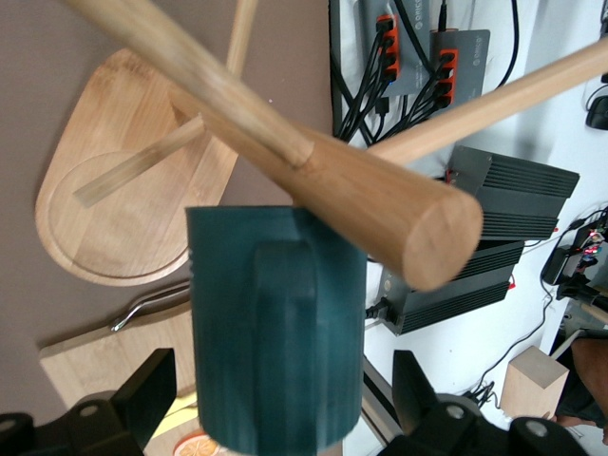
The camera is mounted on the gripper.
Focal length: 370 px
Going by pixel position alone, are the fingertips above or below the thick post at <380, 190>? below
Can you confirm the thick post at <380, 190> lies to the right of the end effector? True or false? true
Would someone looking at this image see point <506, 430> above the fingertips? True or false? false
